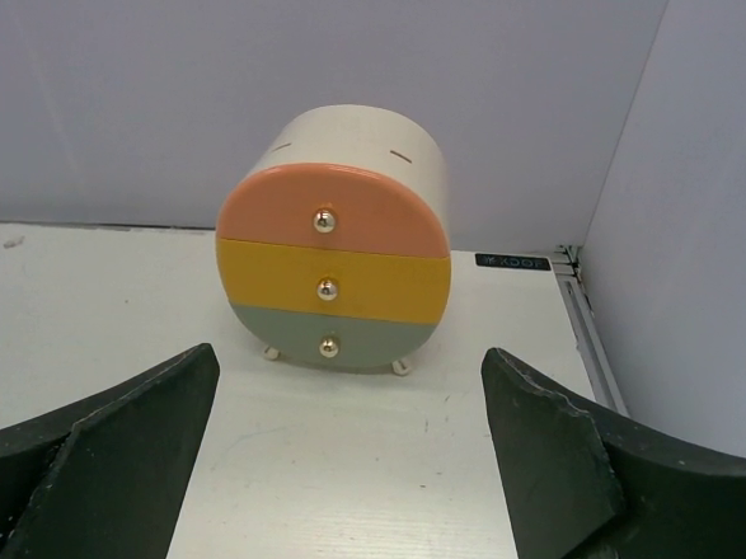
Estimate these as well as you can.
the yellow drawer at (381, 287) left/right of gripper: right
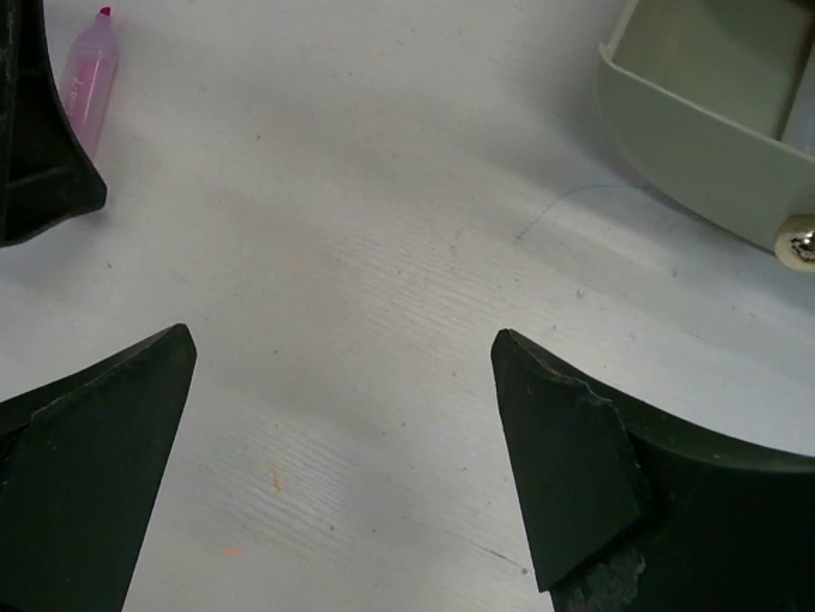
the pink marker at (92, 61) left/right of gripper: left
